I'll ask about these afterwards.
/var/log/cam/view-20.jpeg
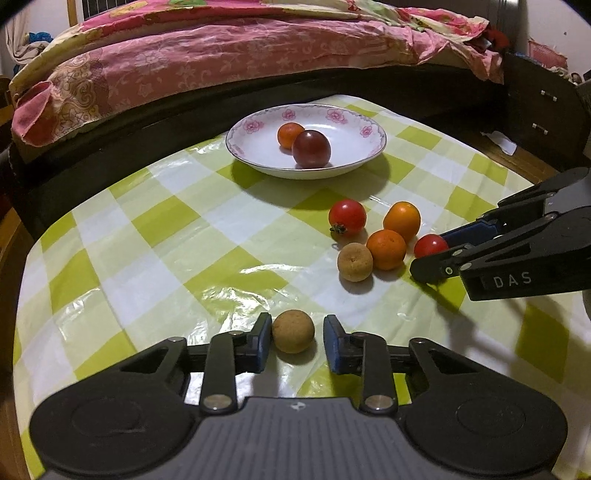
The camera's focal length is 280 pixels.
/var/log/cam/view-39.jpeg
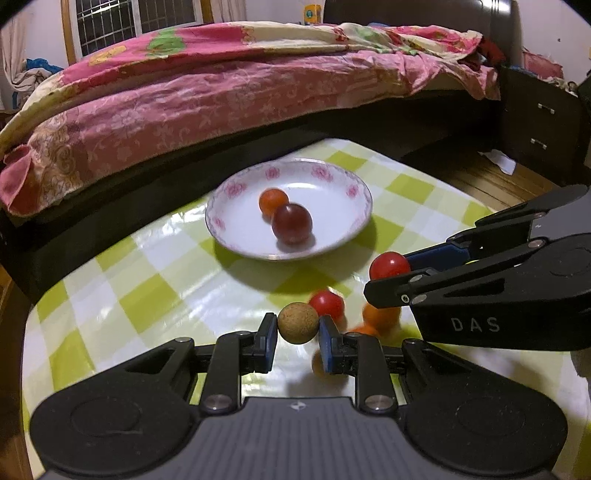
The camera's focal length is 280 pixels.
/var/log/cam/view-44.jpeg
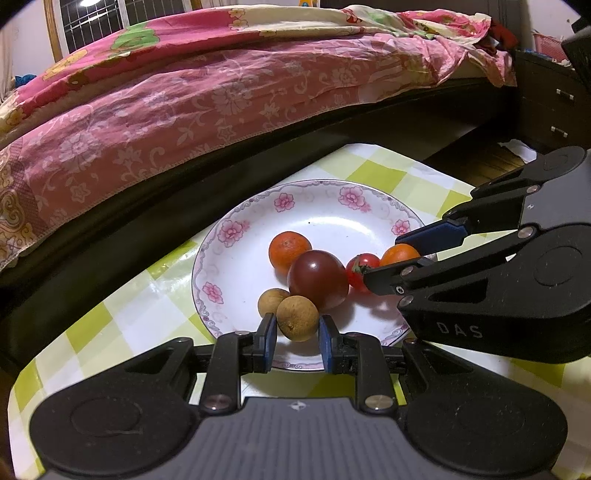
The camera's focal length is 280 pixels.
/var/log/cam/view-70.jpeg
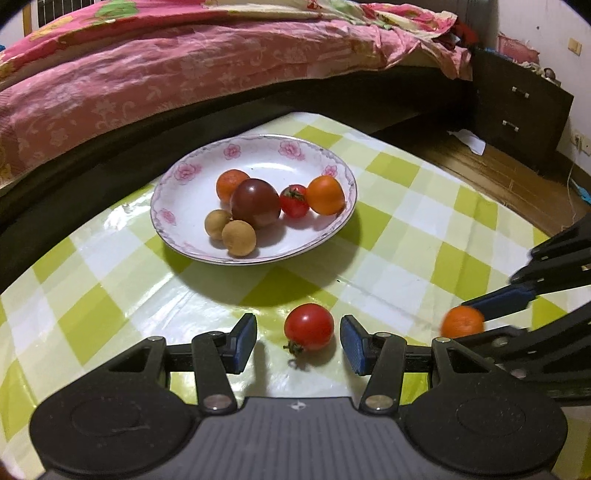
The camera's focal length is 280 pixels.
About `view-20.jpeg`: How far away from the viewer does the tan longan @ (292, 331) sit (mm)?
143 mm

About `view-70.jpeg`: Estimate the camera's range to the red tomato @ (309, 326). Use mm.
149 mm

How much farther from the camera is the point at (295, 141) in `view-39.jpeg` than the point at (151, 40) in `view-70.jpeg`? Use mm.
206 mm

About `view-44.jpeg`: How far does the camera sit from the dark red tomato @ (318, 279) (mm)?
167 mm

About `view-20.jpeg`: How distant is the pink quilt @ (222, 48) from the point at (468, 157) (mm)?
368 mm

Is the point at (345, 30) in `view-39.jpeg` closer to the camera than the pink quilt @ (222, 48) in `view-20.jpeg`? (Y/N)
N

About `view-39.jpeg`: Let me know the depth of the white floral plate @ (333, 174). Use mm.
332 mm

